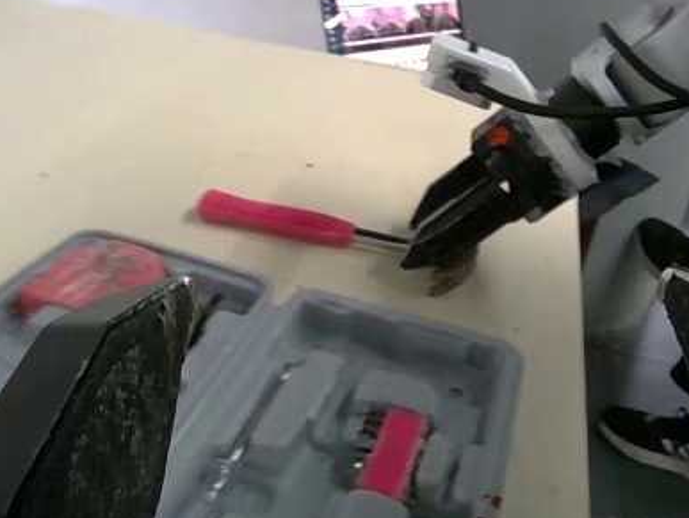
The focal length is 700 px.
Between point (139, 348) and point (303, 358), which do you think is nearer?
point (139, 348)

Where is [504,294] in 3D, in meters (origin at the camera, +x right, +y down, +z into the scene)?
(0.089, 0.019, 0.383)

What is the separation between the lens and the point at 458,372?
0.315 metres

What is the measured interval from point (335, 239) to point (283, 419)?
0.155 metres

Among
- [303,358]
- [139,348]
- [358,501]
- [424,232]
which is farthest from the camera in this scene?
[424,232]

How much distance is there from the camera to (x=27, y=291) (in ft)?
1.049

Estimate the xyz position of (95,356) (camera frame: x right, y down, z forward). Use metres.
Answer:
(-0.025, 0.010, 0.072)

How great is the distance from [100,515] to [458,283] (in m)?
0.328

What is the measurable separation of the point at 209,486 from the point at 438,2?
968 mm

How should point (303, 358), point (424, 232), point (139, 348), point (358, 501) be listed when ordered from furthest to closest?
point (424, 232) → point (303, 358) → point (358, 501) → point (139, 348)

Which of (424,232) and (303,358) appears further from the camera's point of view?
(424,232)

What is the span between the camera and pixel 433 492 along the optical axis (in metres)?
0.253

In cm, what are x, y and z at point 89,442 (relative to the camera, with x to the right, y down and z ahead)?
(-2.5, 1.8, 6.9)

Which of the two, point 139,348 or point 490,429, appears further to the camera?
point 490,429

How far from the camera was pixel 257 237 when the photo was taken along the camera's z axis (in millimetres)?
409

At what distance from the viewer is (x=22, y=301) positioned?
1.038ft

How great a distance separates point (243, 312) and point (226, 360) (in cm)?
4.2

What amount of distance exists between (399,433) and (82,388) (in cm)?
21.2

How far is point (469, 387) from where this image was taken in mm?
306

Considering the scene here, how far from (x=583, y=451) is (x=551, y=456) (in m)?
0.016

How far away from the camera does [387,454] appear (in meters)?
0.258

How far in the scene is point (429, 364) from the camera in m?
0.320

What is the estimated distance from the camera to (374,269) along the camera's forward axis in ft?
1.286
